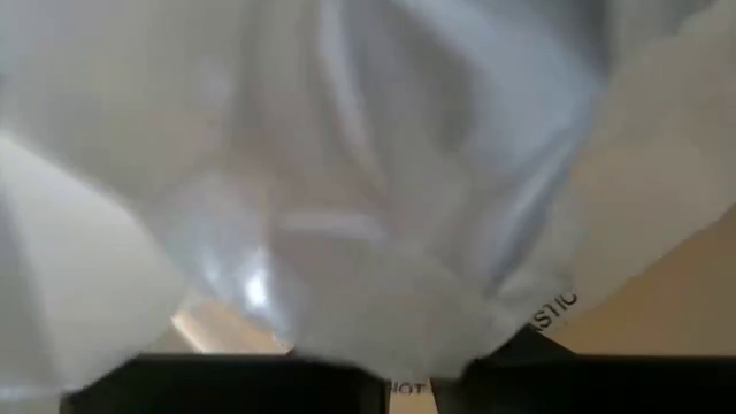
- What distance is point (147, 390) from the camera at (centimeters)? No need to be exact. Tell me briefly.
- I'd say 4 centimeters.
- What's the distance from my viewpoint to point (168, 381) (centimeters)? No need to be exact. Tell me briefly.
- Looks like 3 centimeters.
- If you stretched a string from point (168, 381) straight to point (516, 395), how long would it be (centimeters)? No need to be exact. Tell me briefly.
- Approximately 4 centimeters.
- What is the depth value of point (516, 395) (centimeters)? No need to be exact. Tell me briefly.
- 5 centimeters, roughly.
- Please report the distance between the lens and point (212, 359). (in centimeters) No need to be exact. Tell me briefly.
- Roughly 3 centimeters from the viewpoint.
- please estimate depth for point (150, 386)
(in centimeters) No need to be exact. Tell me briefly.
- Looks like 3 centimeters.
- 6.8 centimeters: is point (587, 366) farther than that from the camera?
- no
